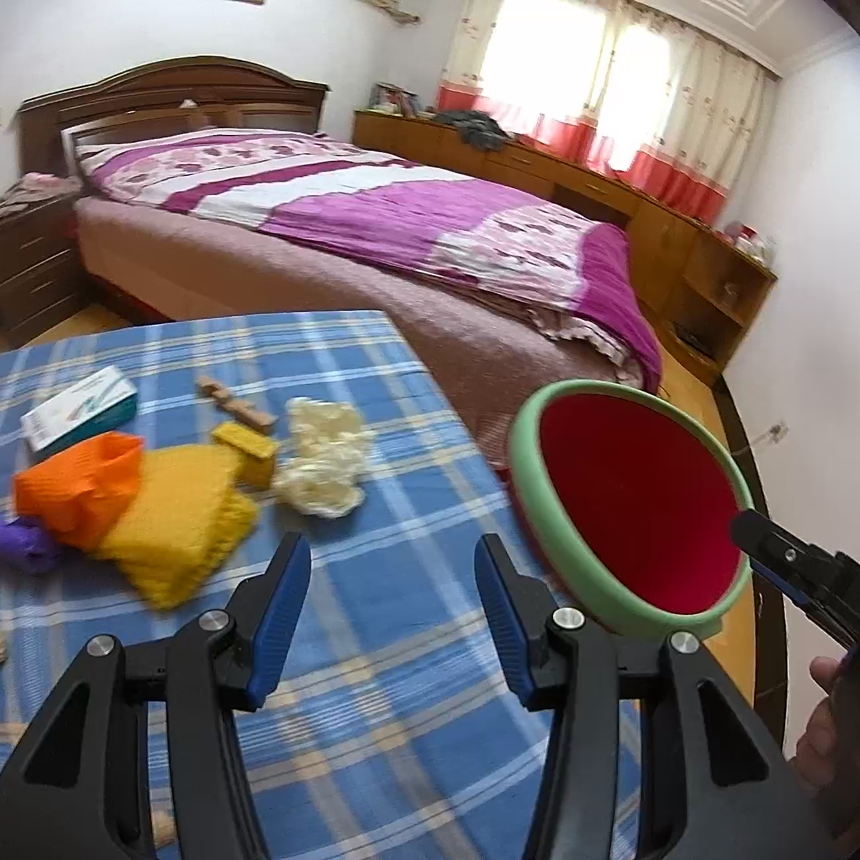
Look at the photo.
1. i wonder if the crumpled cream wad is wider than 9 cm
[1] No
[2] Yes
[1] No
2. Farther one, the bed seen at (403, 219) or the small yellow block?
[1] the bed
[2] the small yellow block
[1] the bed
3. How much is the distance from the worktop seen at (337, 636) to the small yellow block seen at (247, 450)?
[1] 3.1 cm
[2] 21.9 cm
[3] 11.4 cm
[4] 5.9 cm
[3] 11.4 cm
